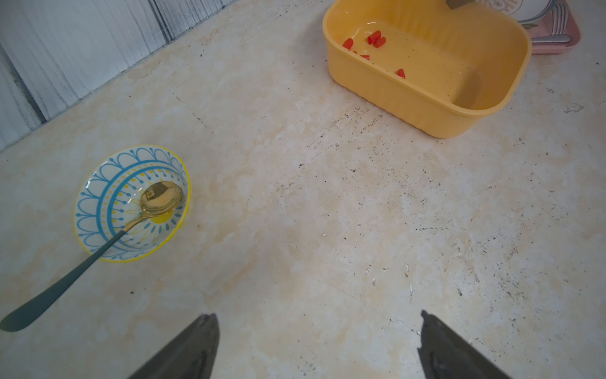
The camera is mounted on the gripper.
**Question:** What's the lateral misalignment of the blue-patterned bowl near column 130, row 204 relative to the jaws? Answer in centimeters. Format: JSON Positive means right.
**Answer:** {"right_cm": -21.9}

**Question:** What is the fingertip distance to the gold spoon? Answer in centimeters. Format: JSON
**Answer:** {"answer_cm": 24.1}

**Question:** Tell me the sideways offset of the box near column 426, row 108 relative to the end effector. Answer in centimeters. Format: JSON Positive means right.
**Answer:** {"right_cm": 14.7}

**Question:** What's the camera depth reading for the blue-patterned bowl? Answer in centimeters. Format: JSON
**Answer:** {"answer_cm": 25.9}

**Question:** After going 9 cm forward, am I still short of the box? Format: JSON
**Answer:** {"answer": true}

